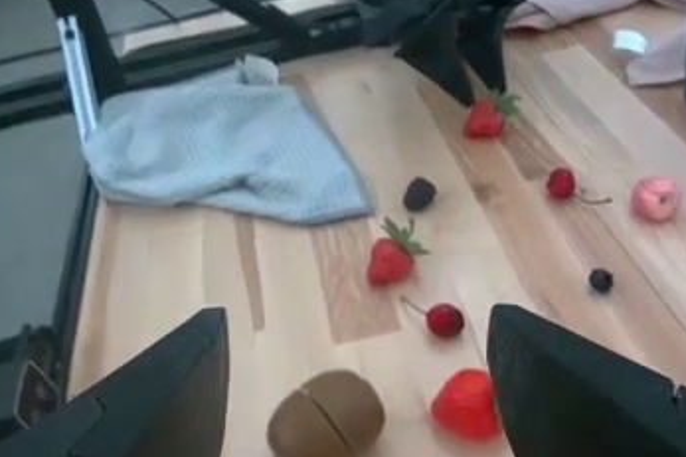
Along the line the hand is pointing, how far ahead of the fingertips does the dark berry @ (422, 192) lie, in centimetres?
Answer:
about 37.9 cm
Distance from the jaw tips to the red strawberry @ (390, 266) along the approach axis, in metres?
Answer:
about 0.310 m
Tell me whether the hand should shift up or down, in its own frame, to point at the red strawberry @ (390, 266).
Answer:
down
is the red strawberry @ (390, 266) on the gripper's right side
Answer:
yes
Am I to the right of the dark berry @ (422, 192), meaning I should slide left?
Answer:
no
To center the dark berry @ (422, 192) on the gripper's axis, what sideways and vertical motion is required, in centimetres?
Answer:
8.4 cm right, 9.9 cm down
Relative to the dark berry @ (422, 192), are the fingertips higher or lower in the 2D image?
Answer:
lower
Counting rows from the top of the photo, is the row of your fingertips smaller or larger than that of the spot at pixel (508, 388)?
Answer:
smaller
